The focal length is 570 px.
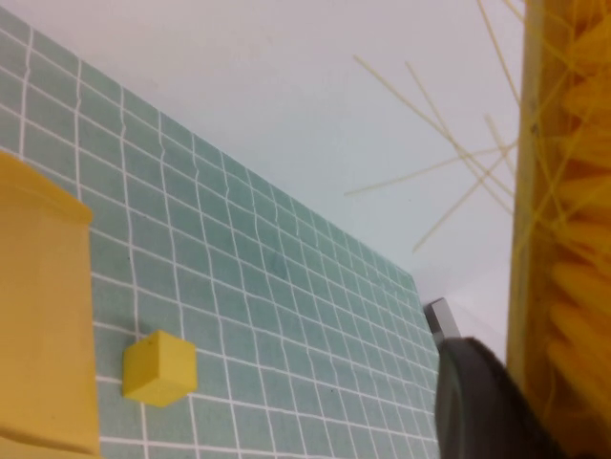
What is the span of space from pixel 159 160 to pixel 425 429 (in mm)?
557

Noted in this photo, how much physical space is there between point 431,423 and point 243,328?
19.90 inches

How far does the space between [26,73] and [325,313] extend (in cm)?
43.4

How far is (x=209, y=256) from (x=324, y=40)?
264mm

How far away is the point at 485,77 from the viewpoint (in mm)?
733

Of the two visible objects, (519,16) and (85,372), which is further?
(519,16)

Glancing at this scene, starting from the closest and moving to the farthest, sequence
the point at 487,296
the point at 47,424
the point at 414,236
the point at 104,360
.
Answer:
1. the point at 47,424
2. the point at 104,360
3. the point at 414,236
4. the point at 487,296

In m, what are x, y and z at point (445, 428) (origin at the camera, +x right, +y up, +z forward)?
(0.019, -0.026, 0.079)

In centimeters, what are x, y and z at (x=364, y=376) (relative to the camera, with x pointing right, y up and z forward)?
(8.1, -18.2, 75.8)

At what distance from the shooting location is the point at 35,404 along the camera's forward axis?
0.350 m

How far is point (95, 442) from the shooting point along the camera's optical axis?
0.368 m

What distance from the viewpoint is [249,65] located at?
0.630 m

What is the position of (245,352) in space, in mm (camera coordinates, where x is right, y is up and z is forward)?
(-55, -111, 561)

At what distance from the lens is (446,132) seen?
800 mm

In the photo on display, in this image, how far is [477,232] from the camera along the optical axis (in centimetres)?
104.9

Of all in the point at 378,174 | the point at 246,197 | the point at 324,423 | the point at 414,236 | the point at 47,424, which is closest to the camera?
the point at 47,424

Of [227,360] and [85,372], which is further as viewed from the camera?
[227,360]

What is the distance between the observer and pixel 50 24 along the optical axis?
540mm

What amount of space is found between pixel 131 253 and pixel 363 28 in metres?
0.347

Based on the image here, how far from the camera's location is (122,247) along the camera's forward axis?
1.592ft

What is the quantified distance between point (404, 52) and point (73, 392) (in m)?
0.503

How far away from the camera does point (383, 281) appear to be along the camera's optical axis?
98.1 centimetres

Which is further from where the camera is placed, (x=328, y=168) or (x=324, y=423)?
(x=328, y=168)
